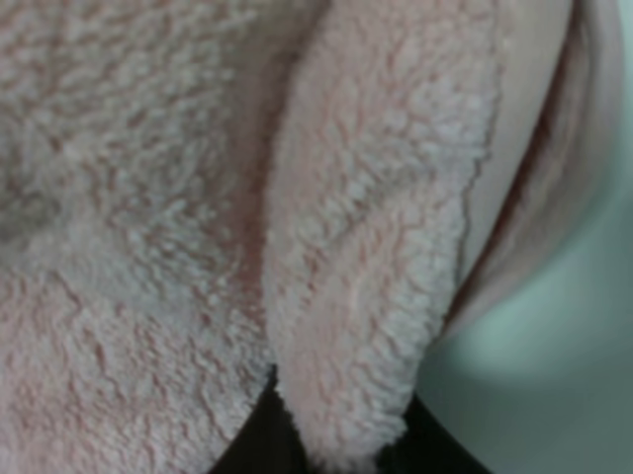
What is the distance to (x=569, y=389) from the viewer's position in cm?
12.7

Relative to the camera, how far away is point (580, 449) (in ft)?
0.44

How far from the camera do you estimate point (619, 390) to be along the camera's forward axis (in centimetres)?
12.7

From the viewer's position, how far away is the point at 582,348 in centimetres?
12.2

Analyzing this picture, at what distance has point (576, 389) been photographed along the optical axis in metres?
0.13

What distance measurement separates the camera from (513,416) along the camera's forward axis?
130mm

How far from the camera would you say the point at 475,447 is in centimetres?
13.5

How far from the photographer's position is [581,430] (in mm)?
132
